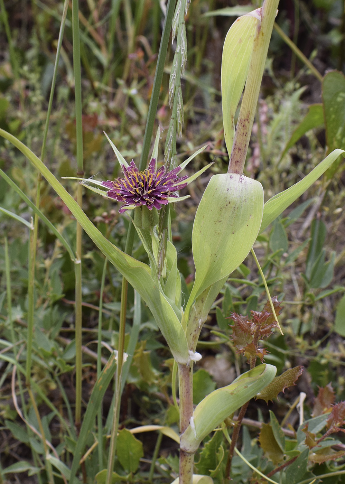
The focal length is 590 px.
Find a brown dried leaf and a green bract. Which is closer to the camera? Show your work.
Brown dried leaf: pixel (280, 383), depth: about 26.1 cm
Green bract: pixel (225, 227), depth: about 22.4 cm
Comparison: 22.4 < 26.1
Answer: green bract
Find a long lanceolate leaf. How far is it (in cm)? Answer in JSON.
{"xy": [236, 68], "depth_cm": 23.3}
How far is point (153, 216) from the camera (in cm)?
22.6
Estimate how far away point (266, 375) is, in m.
0.240
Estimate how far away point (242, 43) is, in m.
0.228
